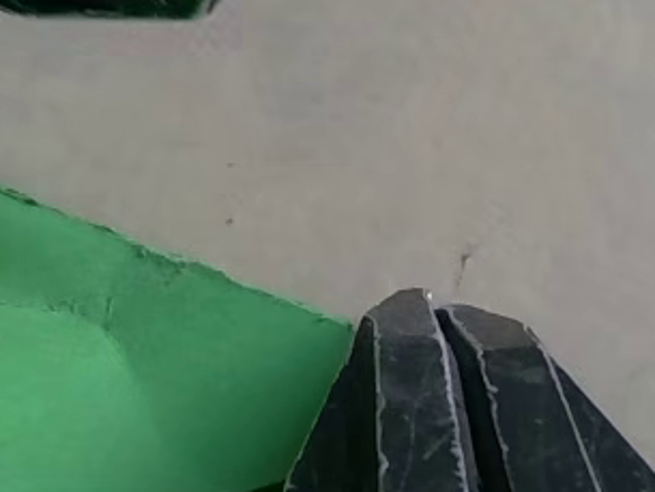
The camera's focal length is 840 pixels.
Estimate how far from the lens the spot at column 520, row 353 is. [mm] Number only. 79
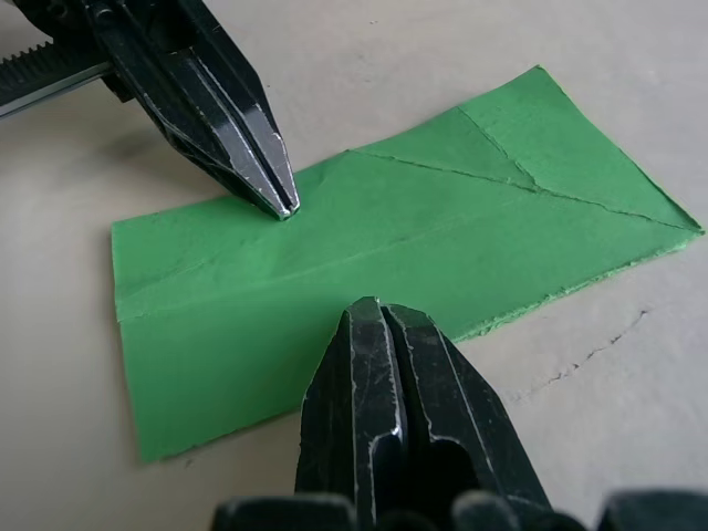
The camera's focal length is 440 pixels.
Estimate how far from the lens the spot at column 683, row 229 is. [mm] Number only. 112
